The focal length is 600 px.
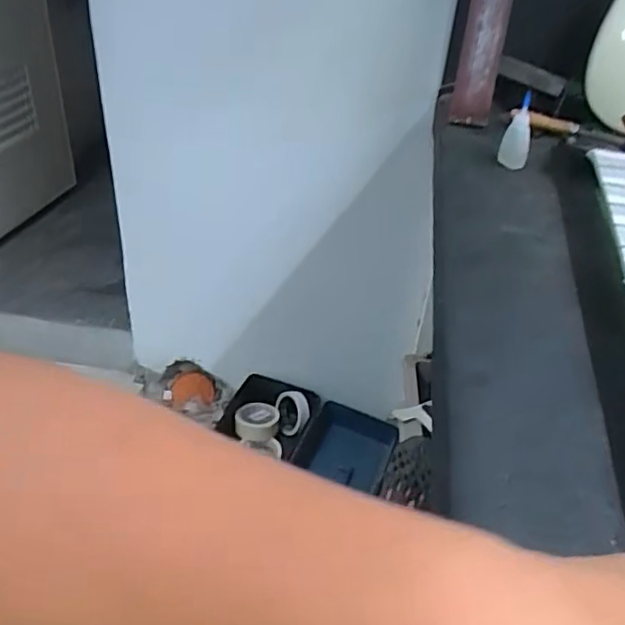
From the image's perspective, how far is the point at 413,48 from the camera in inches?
29.52

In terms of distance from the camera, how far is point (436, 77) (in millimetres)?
883

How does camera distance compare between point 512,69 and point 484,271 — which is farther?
point 512,69

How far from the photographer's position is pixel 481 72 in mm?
805

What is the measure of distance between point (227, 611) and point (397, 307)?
1081 millimetres

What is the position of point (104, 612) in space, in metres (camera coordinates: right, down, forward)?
(-0.060, 0.087, 0.174)

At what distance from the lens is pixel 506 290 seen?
1.578 ft

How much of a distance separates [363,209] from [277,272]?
628 millimetres

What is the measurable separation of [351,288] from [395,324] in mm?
119

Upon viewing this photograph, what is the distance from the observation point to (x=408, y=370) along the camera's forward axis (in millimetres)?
1294

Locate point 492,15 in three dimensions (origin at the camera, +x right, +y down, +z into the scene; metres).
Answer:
(0.236, -0.391, 0.795)

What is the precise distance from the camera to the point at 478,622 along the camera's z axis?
0.472 feet

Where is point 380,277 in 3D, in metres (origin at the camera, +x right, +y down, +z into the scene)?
(0.135, -0.070, 1.197)

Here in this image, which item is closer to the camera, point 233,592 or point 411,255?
point 233,592

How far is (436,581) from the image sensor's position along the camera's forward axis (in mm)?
150

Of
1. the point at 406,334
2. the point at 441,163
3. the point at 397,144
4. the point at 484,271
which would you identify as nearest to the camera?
the point at 484,271

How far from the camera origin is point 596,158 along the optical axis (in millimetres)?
633

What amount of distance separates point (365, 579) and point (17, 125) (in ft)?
6.348

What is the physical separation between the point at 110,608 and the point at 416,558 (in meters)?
0.089

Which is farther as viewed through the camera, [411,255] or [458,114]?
[411,255]

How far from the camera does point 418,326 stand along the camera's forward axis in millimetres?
1215

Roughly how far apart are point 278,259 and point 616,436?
50.05 inches

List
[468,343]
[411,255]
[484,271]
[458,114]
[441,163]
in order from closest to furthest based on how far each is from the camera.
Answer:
[468,343] < [484,271] < [441,163] < [458,114] < [411,255]
